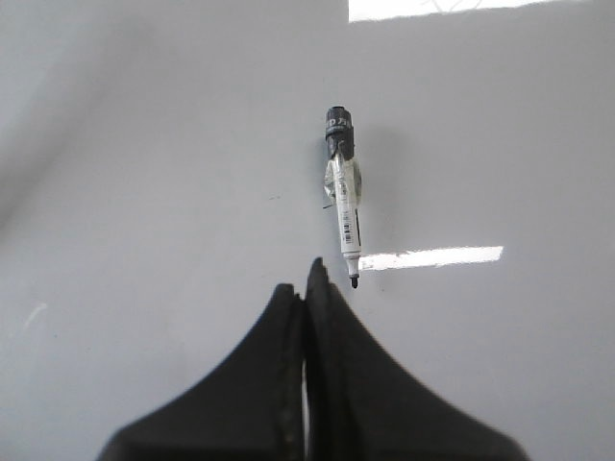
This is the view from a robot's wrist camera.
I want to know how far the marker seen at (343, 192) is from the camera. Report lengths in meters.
0.345 meters
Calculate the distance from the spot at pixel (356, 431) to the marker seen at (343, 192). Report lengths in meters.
0.287 meters
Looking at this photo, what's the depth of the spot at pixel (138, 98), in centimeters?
39.5 centimeters
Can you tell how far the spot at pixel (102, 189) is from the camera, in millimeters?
380 millimeters
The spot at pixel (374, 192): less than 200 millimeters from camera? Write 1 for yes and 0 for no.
0
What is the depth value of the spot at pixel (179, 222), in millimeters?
373 millimeters
